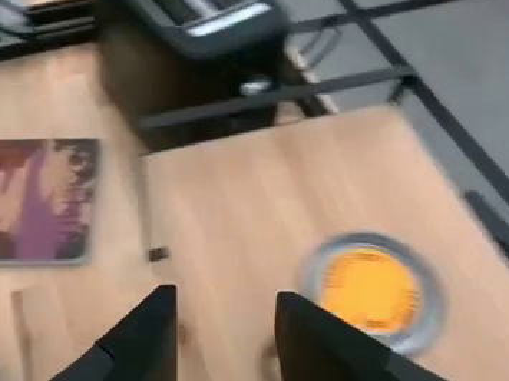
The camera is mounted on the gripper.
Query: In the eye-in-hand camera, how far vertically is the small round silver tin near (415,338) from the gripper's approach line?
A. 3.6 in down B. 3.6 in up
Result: A
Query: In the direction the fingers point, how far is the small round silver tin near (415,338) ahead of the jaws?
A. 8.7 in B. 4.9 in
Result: B
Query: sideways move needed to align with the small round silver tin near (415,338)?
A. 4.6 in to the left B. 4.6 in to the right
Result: B
